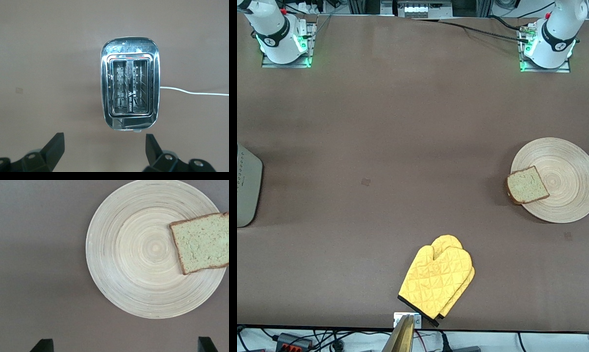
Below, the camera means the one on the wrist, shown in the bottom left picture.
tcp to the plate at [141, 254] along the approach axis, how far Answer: 38 cm
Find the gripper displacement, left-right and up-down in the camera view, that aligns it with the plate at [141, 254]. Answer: right by 1 cm, up by 2 cm
